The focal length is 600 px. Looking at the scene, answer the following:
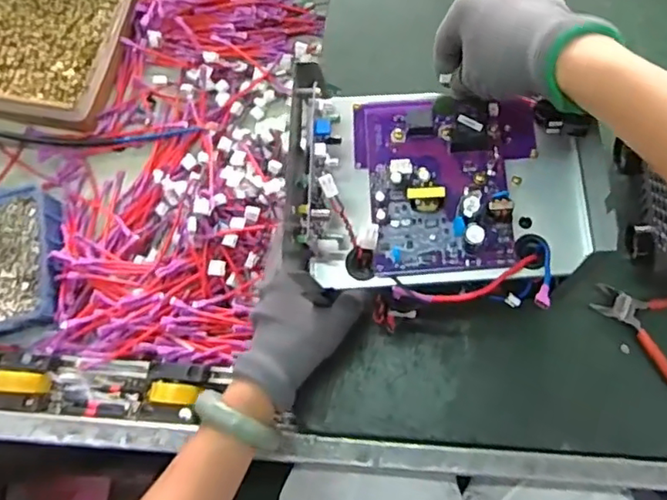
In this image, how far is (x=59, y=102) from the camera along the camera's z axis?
727 mm

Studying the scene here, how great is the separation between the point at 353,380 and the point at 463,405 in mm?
99

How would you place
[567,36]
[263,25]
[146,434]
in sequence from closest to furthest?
[567,36] → [146,434] → [263,25]

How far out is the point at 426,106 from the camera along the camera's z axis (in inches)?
17.10

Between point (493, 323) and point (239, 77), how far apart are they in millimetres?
420

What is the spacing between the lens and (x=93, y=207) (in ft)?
2.382

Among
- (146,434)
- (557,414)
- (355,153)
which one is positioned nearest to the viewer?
(355,153)

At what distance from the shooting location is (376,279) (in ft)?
1.410

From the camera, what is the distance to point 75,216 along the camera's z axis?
723 millimetres

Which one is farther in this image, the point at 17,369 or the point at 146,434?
the point at 17,369

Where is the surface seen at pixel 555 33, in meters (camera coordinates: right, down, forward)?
(0.127, -0.124, 0.314)

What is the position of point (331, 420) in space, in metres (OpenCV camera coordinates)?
(0.003, 0.145, 0.543)

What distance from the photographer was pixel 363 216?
0.430m

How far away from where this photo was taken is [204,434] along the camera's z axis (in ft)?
1.559

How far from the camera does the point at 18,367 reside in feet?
2.099

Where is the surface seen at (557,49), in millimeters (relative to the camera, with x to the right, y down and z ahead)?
(128, -115, 315)

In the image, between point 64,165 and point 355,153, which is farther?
point 64,165

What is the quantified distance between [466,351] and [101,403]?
0.349 metres

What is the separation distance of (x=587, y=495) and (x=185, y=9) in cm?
71.2

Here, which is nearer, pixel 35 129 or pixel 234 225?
pixel 234 225

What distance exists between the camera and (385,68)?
0.604 meters

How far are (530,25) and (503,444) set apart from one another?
35.5 cm

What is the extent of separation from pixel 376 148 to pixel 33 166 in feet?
1.610
